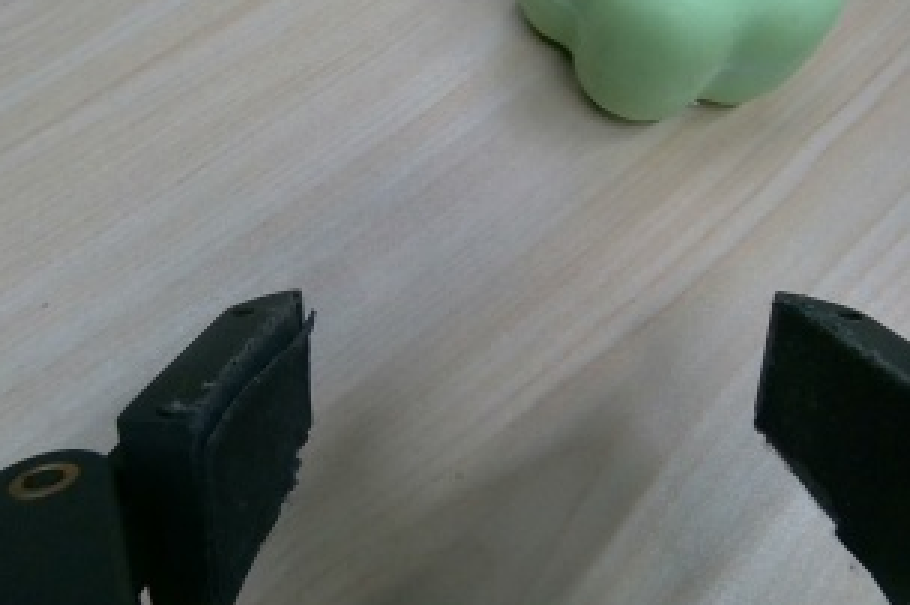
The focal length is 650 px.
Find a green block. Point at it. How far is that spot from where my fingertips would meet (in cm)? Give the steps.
Where the fingertips would meet: at (534, 334), depth ≈ 11.4 cm
Green block: at (681, 13), depth ≈ 11.6 cm
Forward = object depth - fingertip depth = 11.6 - 11.4 = 0.2 cm
Right of the fingertips ≈ 2.7 cm
Down from the fingertips ≈ -5.7 cm
Total distance = √(forward² + right² + down²) = √(0.2² + 2.7² + (-5.7)²) = 6.3 cm
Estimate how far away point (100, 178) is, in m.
0.131
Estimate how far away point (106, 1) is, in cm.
14.4
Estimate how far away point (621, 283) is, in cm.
13.4
